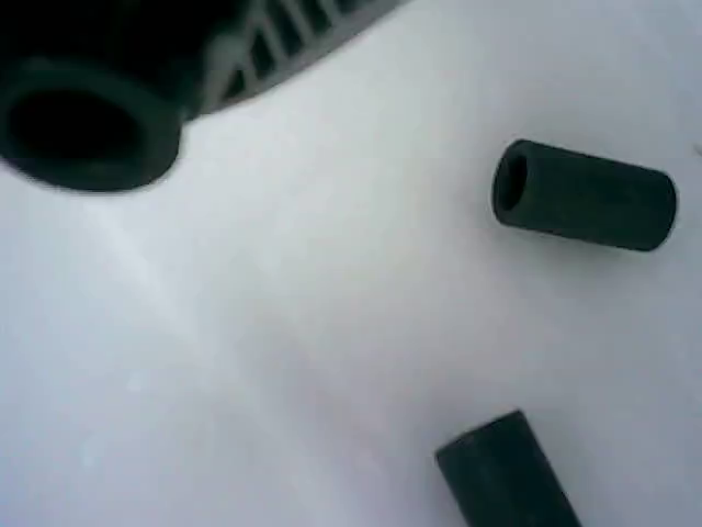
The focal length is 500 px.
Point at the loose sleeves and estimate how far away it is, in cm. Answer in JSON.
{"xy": [581, 197], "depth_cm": 10.6}
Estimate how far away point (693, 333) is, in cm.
13.4
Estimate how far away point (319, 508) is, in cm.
9.7
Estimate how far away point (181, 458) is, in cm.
9.1
